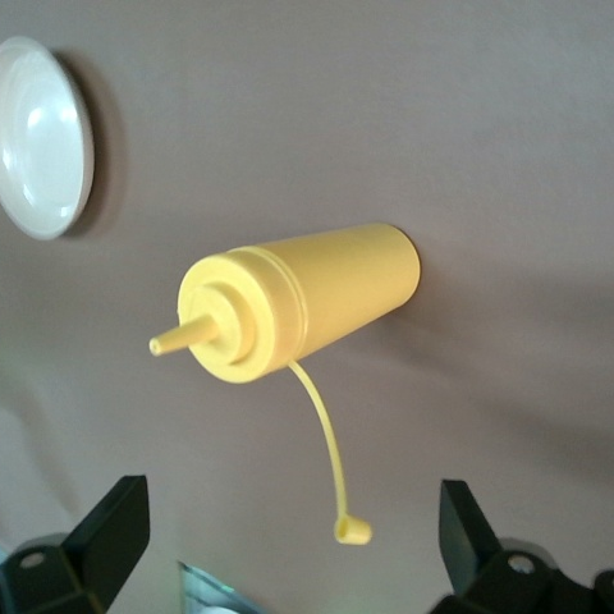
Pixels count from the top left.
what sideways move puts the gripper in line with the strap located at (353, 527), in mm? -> Right: 19 millimetres
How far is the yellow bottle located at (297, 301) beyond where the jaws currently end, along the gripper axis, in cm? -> 7.0 centimetres
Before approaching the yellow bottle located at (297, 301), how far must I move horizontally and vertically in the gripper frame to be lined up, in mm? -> Left: 4 millimetres; up: 56 millimetres
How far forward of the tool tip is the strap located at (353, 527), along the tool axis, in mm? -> 23 millimetres
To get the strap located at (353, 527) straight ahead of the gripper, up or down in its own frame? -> Down
